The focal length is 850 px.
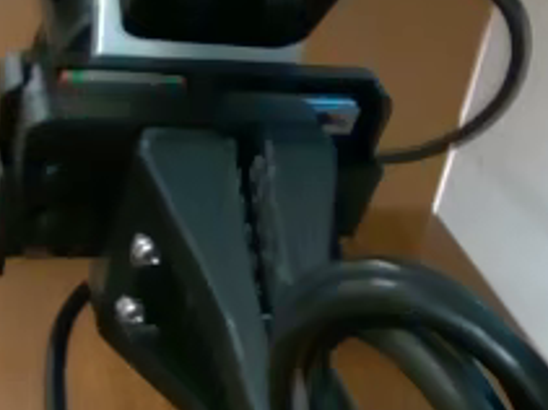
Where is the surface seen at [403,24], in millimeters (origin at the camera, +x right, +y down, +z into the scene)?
(162, -226, 1049)

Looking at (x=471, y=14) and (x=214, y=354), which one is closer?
(x=214, y=354)

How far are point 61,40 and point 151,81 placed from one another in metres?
0.059

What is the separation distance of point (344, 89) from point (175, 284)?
0.233 feet

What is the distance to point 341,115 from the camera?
0.222 metres

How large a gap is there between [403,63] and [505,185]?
0.652ft

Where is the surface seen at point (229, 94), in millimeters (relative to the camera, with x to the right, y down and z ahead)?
(-11, -27, 201)

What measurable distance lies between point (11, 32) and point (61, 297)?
0.318 m

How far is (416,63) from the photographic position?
107.9 centimetres

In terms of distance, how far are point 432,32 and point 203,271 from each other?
946 mm

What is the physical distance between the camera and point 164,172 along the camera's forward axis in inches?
7.07

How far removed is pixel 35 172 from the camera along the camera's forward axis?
0.188 m

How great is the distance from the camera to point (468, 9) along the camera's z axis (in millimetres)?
1060

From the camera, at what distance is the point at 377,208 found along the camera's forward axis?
117.1 centimetres

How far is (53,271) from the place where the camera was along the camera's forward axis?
34.84 inches

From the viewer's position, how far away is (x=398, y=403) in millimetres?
816

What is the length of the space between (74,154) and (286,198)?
48 millimetres

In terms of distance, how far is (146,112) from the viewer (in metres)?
0.187

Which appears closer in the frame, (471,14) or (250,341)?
(250,341)

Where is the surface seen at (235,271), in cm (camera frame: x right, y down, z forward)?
(-0.8, 1.3, 17.4)
